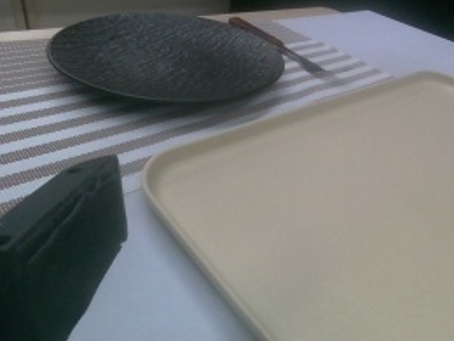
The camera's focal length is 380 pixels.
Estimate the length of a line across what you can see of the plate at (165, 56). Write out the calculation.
True size ≈ 20.4 cm
Edge pixels: (49, 57), (282, 57)
Size in pixels = 282 - 49 = 233 px
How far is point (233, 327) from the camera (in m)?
0.163
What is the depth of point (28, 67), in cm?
32.9
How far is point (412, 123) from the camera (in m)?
0.345
